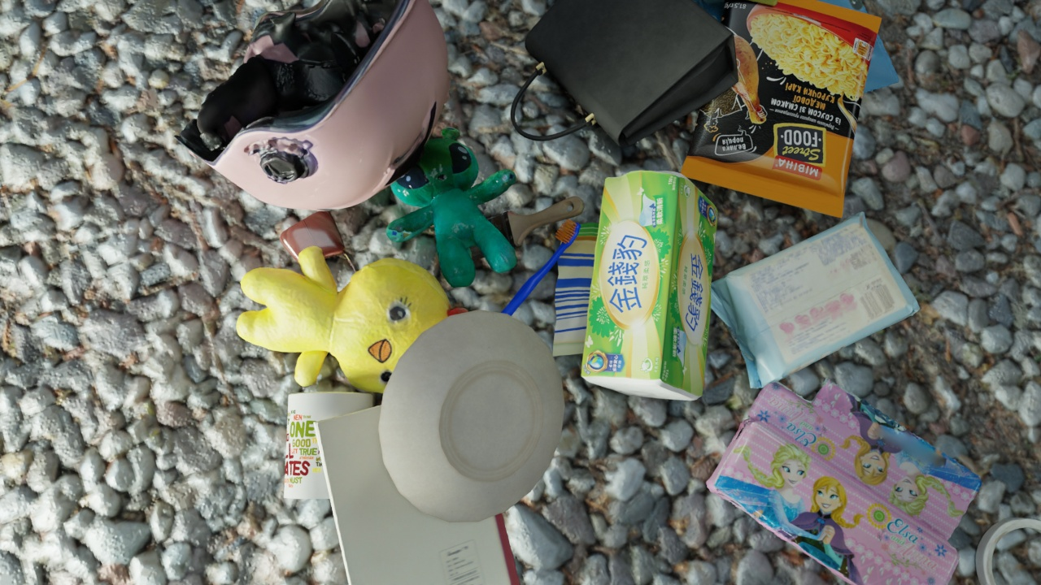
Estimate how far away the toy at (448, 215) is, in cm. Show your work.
Endpoints: (453, 128), (453, 287)
Physical size ≈ 15.1 cm
Size in the image = 287 - 128 = 159 px
Focal length ≈ 750 px
Distance from the camera = focal length * physical size / size in the image = 750 * 15.1 / 159 = 71.2 cm
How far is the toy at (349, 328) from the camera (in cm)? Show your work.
Endpoints: (241, 279), (462, 312)
Physical size ≈ 20.2 cm
Size in the image = sqrt((462 - 241)^2 + (312 - 279)^2) = 223 px
Distance from the camera = focal length * physical size / size in the image = 750 * 20.2 / 223 = 67.9 cm
